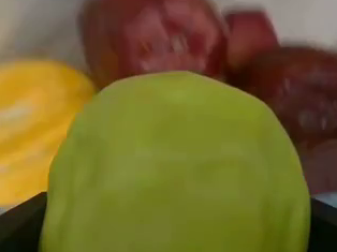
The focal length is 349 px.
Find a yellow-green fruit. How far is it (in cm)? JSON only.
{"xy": [174, 202], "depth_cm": 7.6}
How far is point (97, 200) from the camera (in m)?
0.08
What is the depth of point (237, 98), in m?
0.09
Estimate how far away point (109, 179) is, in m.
0.08
